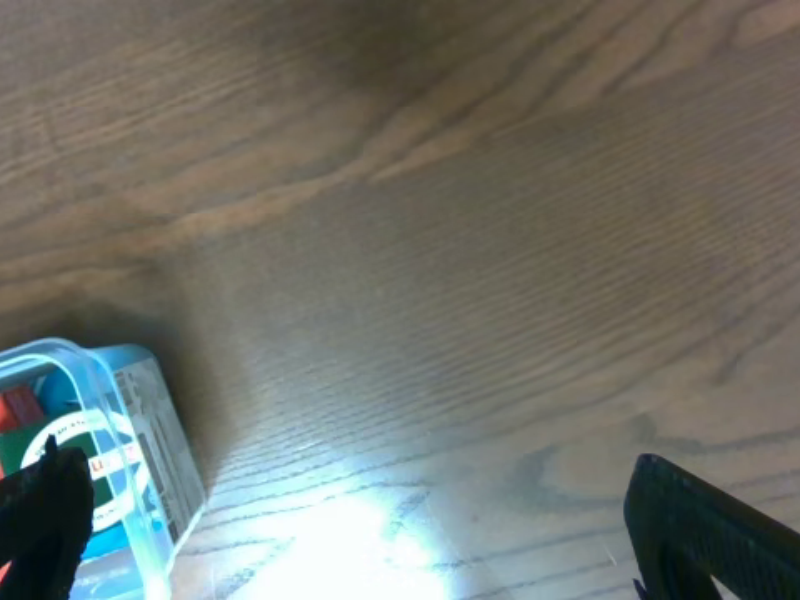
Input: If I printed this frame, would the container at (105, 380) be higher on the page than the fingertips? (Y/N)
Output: Y.
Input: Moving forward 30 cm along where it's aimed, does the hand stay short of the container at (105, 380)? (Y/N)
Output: N
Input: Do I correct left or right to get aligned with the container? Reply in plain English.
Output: The lateral correction needed for the container is to the left.
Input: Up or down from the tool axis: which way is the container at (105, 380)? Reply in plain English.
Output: In the end effector's frame, the vertical direction toward the container at (105, 380) is down.
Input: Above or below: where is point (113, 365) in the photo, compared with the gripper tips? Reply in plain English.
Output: Point (113, 365) appears above the gripper tips in the photo.
